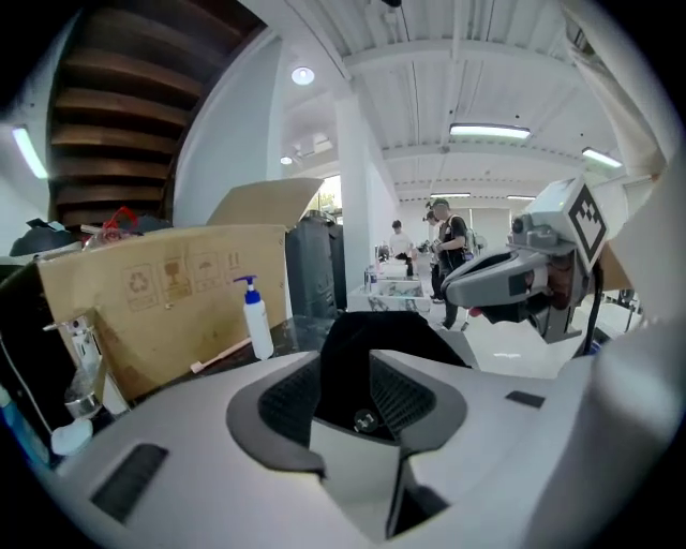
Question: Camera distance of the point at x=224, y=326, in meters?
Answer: Its depth is about 0.289 meters.

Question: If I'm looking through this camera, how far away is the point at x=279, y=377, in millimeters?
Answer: It's about 73 millimeters away.

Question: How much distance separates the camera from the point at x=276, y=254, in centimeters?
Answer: About 40.8 centimeters from the camera.

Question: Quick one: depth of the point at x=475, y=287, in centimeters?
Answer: Approximately 12.2 centimeters.

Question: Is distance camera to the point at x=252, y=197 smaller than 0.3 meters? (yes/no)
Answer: no

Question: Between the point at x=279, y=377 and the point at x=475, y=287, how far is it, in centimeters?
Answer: I'd say 16.5 centimeters.

